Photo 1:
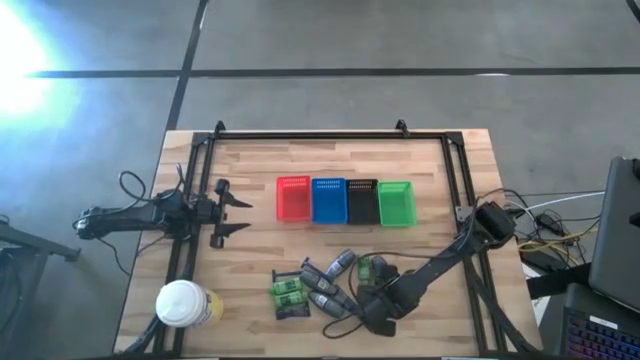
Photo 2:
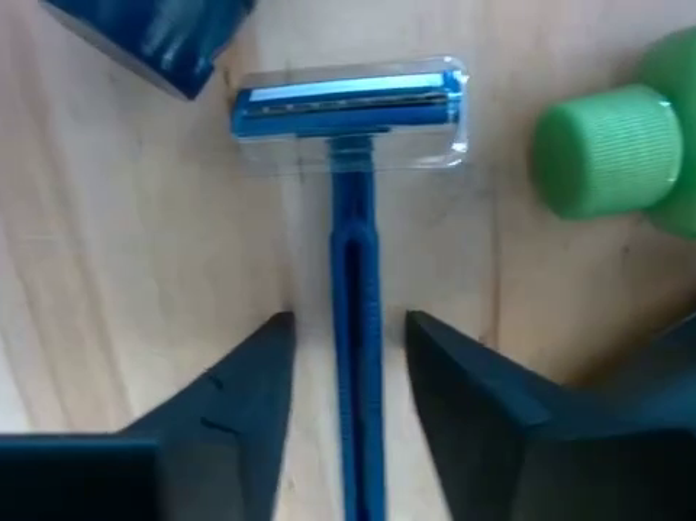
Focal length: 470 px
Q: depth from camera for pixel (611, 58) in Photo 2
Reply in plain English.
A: 9.1 cm or so.
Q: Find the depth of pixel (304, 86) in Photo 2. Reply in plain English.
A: Pixel (304, 86) in Photo 2 sits about 8.1 cm away.
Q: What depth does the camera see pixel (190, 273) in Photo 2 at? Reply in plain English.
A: The camera is 9.5 cm from pixel (190, 273) in Photo 2.
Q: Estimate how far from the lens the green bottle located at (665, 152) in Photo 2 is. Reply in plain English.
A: The depth is 8.4 cm.
